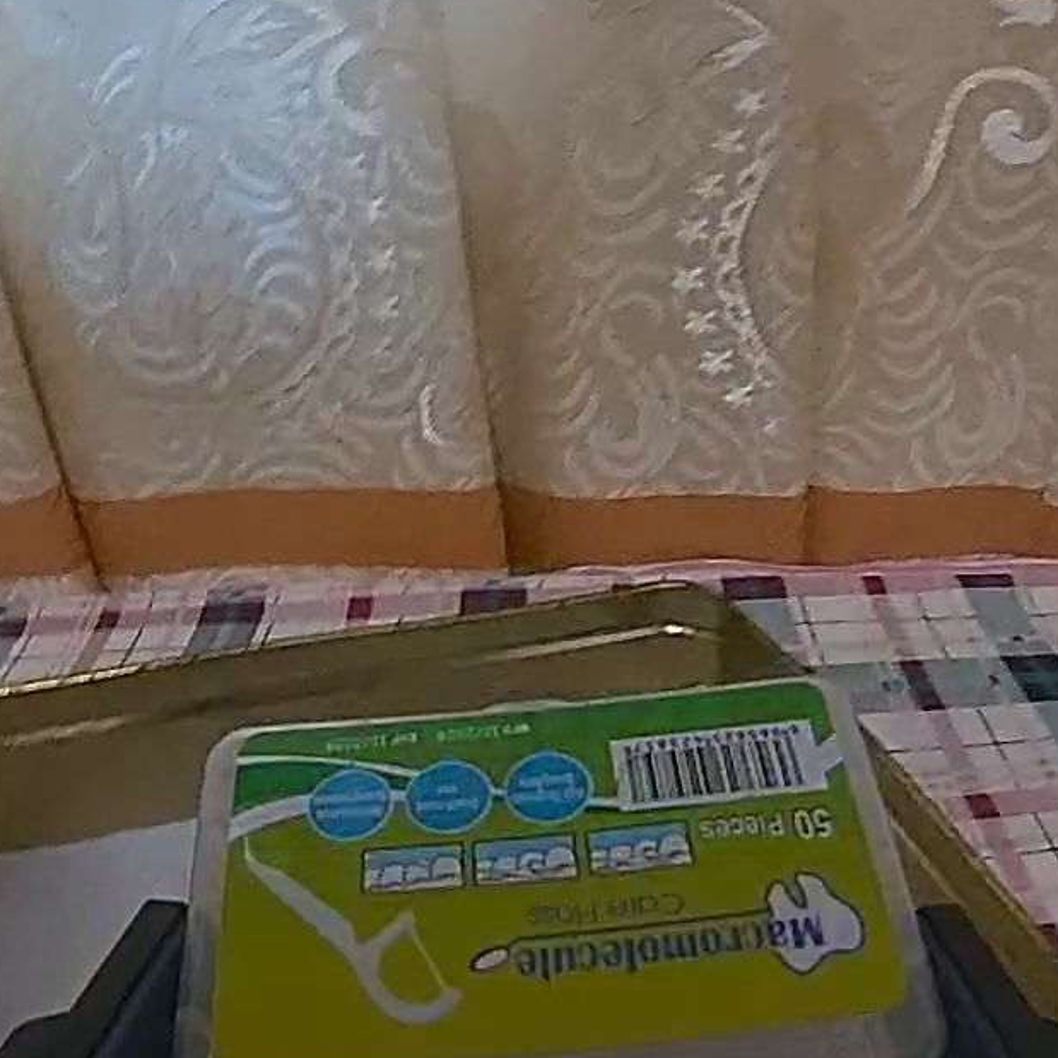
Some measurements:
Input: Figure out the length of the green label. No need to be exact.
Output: about 7cm
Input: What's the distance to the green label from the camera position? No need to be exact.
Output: about 11cm
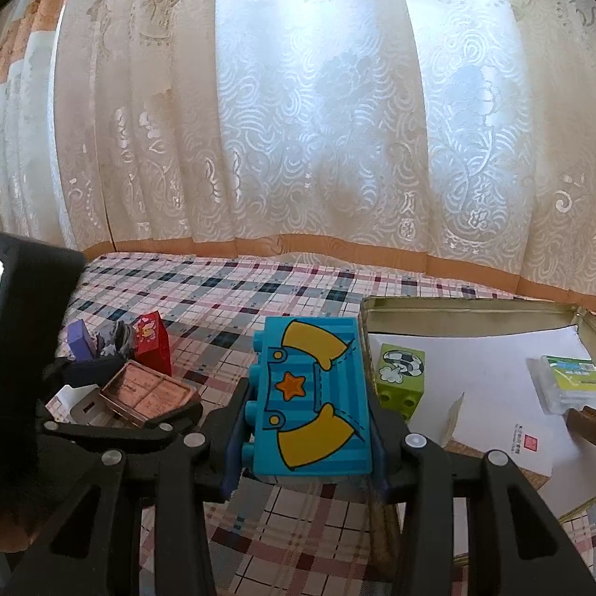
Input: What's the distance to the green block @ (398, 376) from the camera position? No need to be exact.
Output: about 17cm
